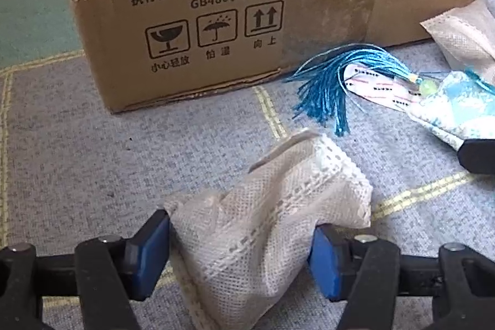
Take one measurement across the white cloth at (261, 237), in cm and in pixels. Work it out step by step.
Real size ≈ 7.9 cm
Endpoints: (178, 280), (369, 182)
Apparent size = √((369 - 178)² + (280 - 182)²) = 215 px
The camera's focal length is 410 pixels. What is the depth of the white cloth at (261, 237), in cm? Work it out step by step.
Depth = focal length × real size / apparent size = 410 × 7.9 / 215 = 15.1 cm
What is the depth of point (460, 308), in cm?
6.2
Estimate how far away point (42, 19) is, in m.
0.271
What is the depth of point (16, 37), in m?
0.258
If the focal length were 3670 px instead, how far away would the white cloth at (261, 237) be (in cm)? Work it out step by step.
Depth = focal length × real size / apparent size = 3670 × 7.9 / 215 = 134.9 cm
